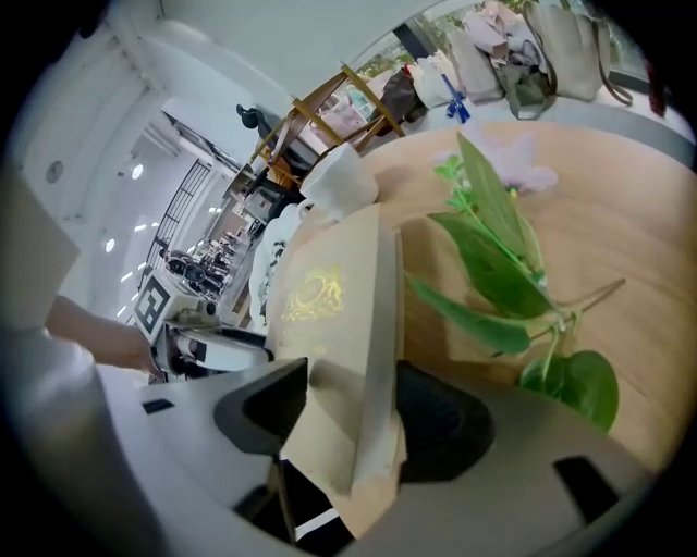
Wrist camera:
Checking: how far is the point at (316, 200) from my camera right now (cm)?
21.9
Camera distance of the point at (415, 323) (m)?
0.123
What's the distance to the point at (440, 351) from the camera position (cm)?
10.2
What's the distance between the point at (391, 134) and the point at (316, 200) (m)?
0.649
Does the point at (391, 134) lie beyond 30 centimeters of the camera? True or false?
true
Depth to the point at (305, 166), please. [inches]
39.3
